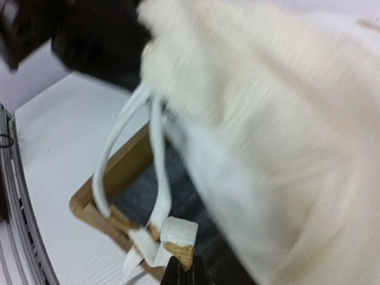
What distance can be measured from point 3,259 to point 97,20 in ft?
1.165

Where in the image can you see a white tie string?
(154, 152)

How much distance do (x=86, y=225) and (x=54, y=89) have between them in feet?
1.079

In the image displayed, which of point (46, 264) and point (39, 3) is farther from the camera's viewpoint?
point (46, 264)

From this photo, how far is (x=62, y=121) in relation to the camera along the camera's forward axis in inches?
15.37

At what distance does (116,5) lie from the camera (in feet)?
0.268

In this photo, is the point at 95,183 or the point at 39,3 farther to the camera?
the point at 95,183

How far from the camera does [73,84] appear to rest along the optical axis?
0.453 m

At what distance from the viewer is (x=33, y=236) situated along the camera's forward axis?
0.269 metres

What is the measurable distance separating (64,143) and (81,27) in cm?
32.9

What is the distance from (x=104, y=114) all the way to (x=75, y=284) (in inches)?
10.67

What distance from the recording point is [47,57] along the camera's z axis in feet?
1.392

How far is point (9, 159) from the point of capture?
1.151 feet

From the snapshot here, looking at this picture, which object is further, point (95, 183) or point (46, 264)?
point (46, 264)

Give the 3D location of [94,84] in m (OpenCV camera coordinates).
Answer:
(-0.192, -0.118, 0.440)

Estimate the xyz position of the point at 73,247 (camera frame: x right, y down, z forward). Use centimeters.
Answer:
(-15.1, 13.5, 25.8)

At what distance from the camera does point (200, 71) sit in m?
0.068

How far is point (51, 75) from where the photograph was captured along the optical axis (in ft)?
1.500
